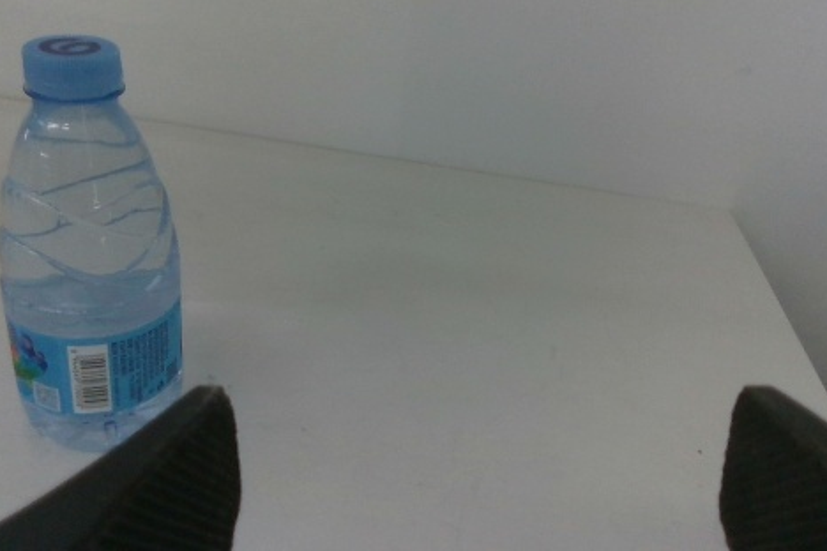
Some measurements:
1. Is the bottle at <89, 235> on the left or right of the gripper as seen in the photo?
Left
2. How far should I advance the hand so its fingertips are level with the bottle at <89, 235>?
16.9 cm
